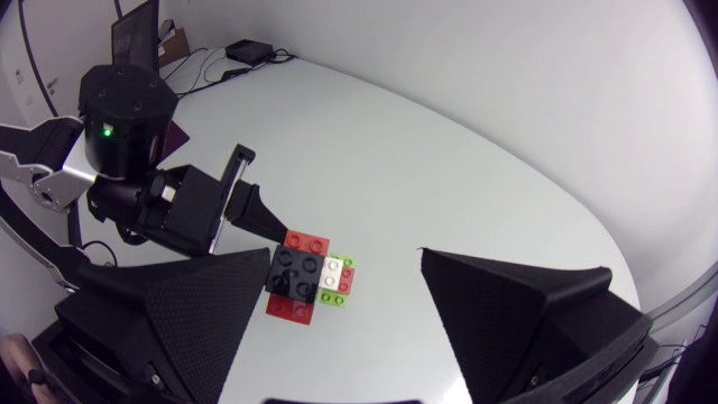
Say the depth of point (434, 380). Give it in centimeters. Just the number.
28.5

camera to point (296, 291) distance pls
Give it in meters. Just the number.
0.148

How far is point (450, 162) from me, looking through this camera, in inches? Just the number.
21.9

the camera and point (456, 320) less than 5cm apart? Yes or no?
No.

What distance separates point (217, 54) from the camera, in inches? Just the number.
40.7

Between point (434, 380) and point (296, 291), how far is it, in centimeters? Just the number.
30.6

